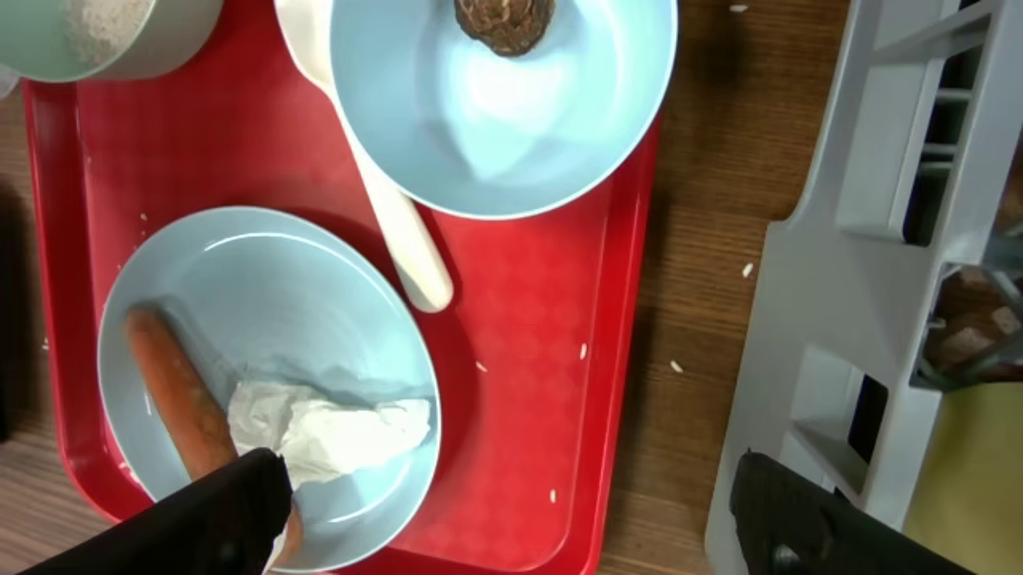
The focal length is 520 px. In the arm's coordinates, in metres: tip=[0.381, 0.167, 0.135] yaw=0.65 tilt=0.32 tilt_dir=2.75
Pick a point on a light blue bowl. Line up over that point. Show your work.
Light blue bowl: at (496, 133)
Spot straight below the gripper: (559, 317)
Offset right in the image ~ -0.028 m
Offset up in the image ~ 0.079 m
Image right, in the arm's axes = (cos(yaw), sin(yaw)) = (cos(0.65), sin(0.65)) = (0.796, 0.605)
Image up, in the arm's axes = (-sin(yaw), cos(yaw)) = (-0.605, 0.796)
Move = offset right * image right + offset up * image up = -0.028 * (0.796, 0.605) + 0.079 * (-0.605, 0.796) = (-0.070, 0.046) m
Goal = tip + move = (0.381, 0.167) + (-0.070, 0.046) = (0.311, 0.213) m
Length of the move = sqrt((-0.070)**2 + 0.046**2) = 0.084 m
Lined up to begin with (within 0.02 m)? 0.084 >= 0.02, so no
